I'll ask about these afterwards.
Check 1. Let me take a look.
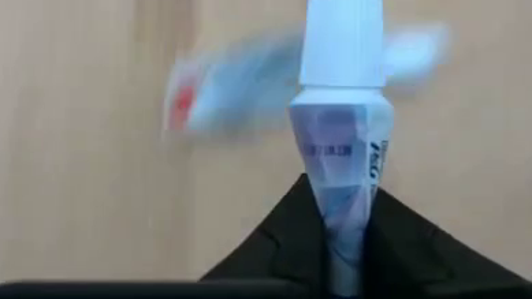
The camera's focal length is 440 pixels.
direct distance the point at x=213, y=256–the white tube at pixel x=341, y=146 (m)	0.11
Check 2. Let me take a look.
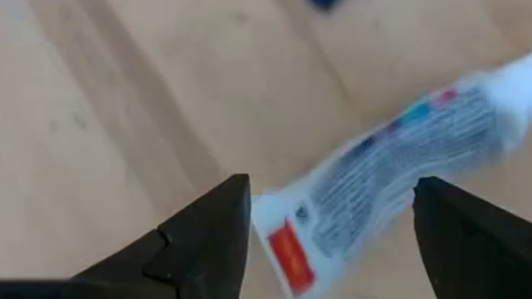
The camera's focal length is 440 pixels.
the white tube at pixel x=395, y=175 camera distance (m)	0.12
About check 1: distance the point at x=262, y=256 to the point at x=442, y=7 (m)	0.15
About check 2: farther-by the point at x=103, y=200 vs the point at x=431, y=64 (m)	0.02
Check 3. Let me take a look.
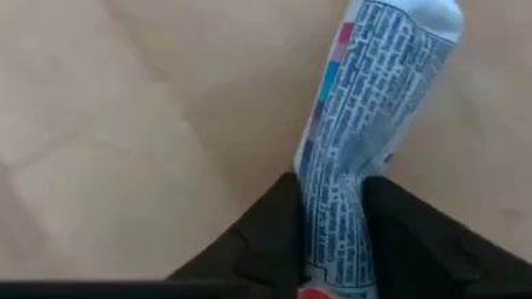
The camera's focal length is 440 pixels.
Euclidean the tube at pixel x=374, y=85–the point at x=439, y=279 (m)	0.04
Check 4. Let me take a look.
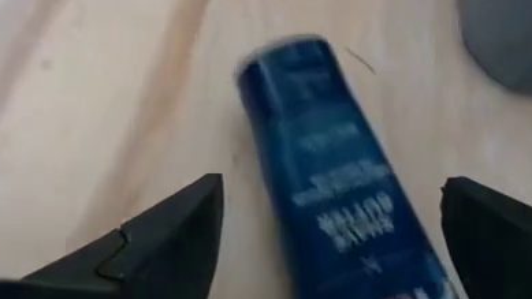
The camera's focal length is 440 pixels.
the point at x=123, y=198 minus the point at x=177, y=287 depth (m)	0.05
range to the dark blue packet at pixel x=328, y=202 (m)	0.10
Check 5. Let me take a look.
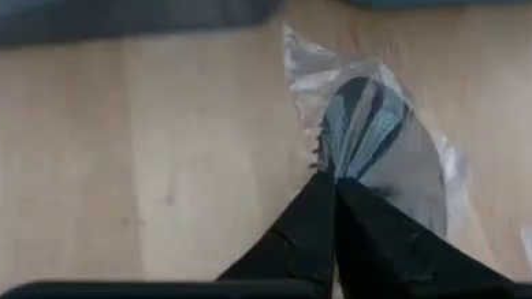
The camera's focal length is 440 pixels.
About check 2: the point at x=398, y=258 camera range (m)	0.14
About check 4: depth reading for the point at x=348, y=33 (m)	0.15
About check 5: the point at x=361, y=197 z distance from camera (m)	0.09
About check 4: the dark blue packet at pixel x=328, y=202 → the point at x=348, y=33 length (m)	0.07
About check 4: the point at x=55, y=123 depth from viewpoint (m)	0.13
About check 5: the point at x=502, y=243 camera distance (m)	0.19
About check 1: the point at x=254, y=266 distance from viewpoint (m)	0.06
